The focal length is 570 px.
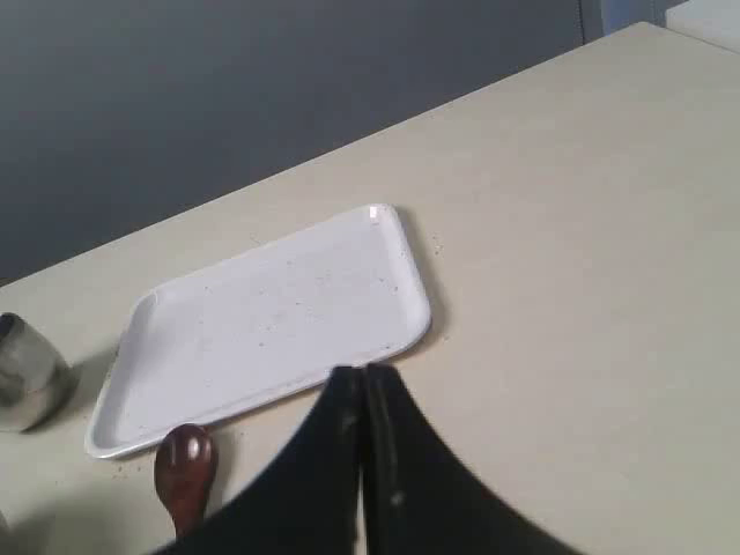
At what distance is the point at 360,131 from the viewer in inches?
34.28

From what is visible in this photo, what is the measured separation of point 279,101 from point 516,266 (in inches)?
20.31

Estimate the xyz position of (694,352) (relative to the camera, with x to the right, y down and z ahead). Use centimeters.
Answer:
(17.6, 5.3, 31.0)

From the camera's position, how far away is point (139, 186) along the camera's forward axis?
82.6 centimetres

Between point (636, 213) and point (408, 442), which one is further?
point (636, 213)

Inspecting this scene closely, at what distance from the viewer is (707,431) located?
0.898ft

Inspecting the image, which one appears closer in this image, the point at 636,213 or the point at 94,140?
the point at 636,213

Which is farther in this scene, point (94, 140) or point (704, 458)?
point (94, 140)

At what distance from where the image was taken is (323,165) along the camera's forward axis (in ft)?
2.273

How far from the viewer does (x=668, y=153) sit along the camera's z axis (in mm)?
459

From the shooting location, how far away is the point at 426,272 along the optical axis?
45.1 centimetres

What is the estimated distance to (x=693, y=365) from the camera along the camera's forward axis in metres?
0.304

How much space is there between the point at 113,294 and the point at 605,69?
58.2cm

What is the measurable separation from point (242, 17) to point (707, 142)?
1.869 feet

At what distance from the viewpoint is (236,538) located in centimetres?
6.1

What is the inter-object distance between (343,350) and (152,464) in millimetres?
151

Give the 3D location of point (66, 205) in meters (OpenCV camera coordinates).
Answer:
(-0.432, -0.070, 0.822)

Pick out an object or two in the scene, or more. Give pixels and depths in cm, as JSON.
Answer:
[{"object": "cup", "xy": [23, 375], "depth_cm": 45.6}, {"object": "spoon", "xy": [186, 466], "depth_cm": 36.2}, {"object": "tray", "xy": [267, 318], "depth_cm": 47.9}]
